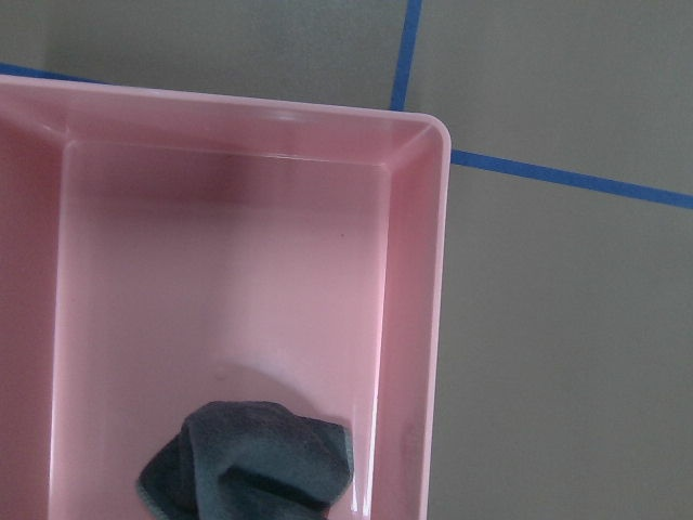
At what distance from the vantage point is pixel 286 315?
1.154ft

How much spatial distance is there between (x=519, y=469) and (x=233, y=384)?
0.222 metres

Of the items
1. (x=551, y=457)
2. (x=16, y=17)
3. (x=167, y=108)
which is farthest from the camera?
(x=551, y=457)

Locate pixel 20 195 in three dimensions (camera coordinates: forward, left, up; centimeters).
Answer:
(29.2, 19.2, 3.7)

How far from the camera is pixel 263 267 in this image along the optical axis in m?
0.349

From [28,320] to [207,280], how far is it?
0.358 feet

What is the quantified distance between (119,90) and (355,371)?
0.756ft

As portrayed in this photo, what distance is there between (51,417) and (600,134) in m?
0.439

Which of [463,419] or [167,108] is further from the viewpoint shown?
[463,419]

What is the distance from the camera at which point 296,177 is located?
349 millimetres

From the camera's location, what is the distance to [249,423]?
1.023ft

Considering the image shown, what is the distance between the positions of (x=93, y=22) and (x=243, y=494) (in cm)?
32.0

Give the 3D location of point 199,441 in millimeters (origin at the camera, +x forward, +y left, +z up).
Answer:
(299, 88, -109)

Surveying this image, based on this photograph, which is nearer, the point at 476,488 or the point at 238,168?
the point at 238,168

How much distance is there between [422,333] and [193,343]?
0.163m

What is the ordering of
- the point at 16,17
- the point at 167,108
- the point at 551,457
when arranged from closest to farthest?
the point at 167,108 → the point at 16,17 → the point at 551,457

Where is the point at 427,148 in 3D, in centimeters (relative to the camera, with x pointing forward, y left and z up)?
(28.3, -4.5, 6.2)

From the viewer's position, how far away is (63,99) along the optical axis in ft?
0.837

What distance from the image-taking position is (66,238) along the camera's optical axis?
33.5 cm

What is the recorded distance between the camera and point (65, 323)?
1.105 ft

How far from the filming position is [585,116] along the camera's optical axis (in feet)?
1.219

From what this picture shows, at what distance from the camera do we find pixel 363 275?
357mm

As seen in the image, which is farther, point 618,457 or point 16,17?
point 618,457
